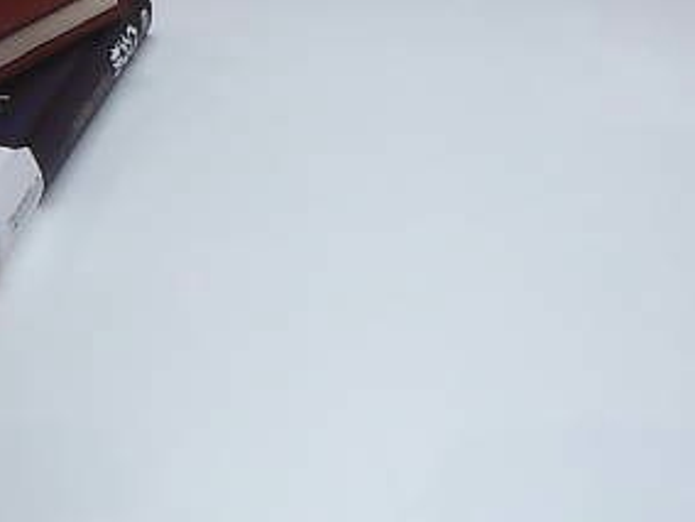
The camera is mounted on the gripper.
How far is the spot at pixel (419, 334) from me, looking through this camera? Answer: 0.36 metres
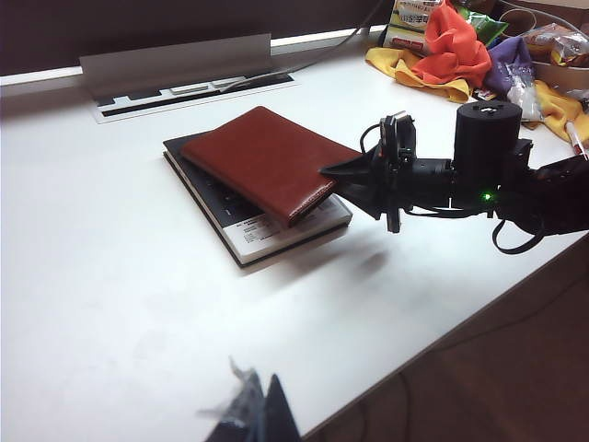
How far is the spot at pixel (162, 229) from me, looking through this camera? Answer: 0.54 metres
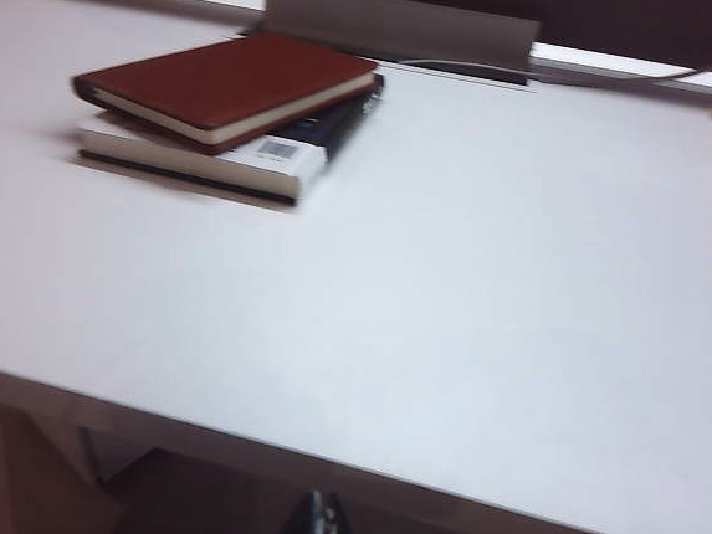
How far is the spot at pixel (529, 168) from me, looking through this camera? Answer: 0.49 metres
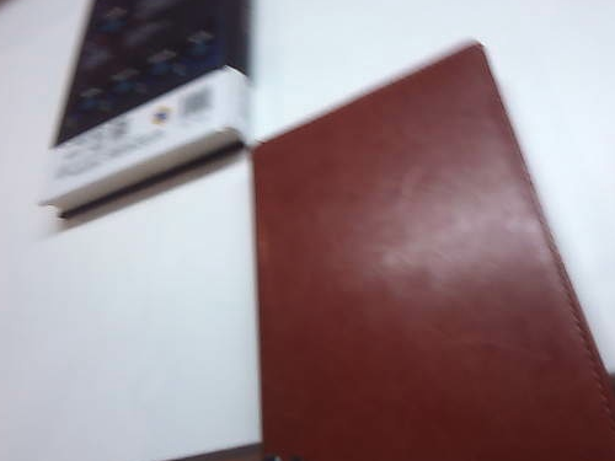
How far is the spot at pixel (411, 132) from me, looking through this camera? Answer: 0.29 metres
